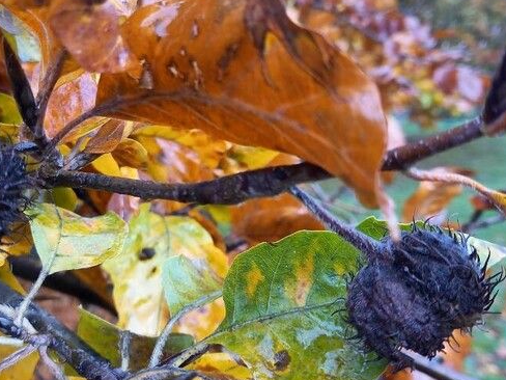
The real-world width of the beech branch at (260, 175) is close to 0.4 cm.
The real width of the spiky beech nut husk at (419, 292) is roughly 2.0 cm.
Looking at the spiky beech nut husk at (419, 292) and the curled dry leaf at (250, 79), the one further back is the spiky beech nut husk.
